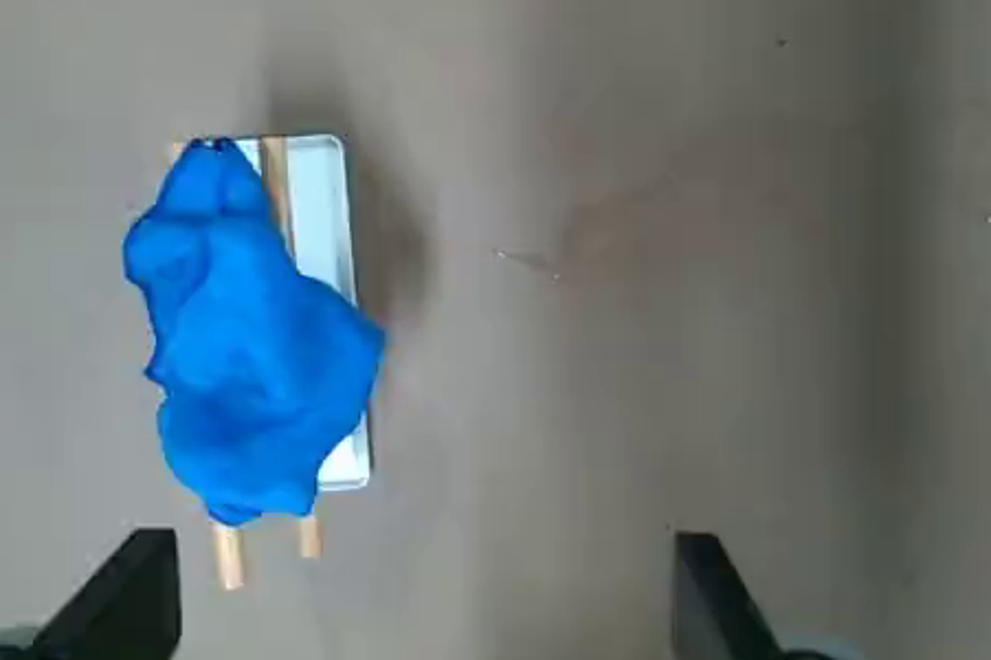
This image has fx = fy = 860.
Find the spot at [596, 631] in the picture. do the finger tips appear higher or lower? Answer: higher
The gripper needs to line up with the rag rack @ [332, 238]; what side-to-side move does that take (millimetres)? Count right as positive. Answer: -93
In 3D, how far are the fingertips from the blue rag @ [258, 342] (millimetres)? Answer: 275
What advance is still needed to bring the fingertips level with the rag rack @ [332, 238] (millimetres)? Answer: 410
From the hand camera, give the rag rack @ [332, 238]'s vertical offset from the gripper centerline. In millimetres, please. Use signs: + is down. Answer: -19
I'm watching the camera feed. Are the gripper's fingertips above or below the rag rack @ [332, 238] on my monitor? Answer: below
